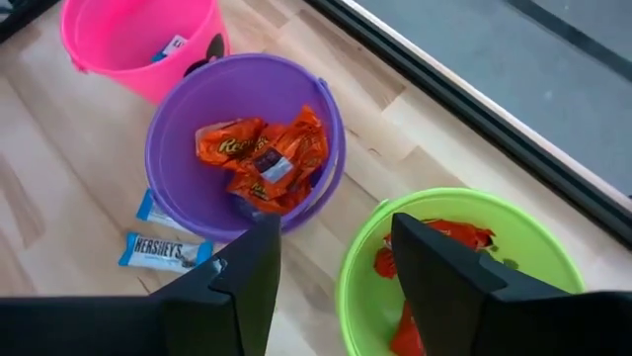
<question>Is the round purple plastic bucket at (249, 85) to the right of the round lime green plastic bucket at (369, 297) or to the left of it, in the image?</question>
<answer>Left.</answer>
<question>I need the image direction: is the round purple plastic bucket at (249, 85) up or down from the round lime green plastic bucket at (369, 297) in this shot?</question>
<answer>Up.</answer>
